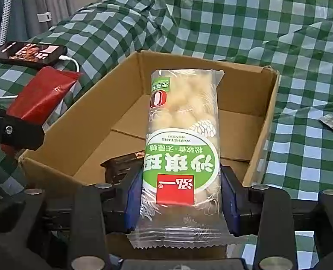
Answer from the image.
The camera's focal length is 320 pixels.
The picture puts point (258, 209) at a depth of 9.4 cm.
The straight-line distance between point (131, 198) and point (258, 209) is 4.3 cm.
Measured from the camera, point (327, 5) is 67.7 cm away.
Of point (154, 198) and point (275, 180), the more distant from the viewpoint is point (275, 180).
The camera's distance to point (127, 166) comes out to 48.5 cm.
The straight-line distance between point (327, 5) and point (154, 198) is 76.1 cm.
